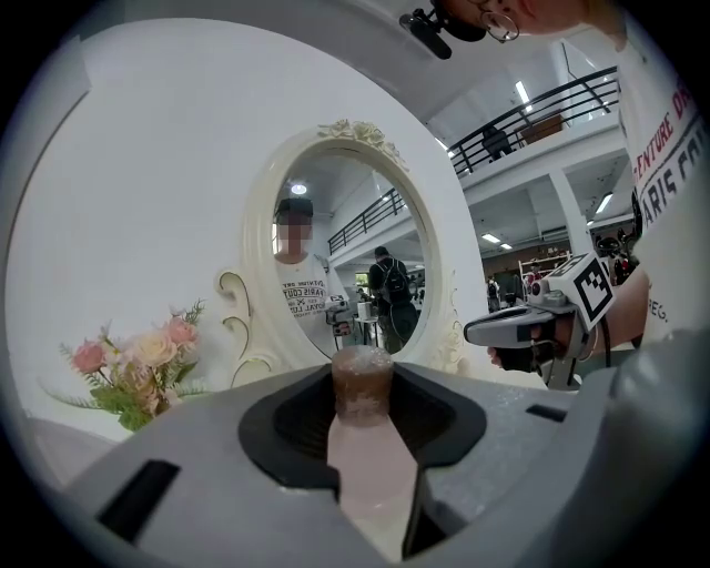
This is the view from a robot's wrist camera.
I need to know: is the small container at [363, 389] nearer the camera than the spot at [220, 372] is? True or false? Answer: true
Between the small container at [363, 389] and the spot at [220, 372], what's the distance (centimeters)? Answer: 22.9 cm
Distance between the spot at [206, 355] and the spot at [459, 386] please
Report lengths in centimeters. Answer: 29.0 cm
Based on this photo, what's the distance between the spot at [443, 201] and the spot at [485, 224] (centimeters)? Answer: 417.6 cm
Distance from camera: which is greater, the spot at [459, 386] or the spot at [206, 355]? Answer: the spot at [206, 355]
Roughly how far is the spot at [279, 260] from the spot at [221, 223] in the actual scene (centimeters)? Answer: 11.2 cm
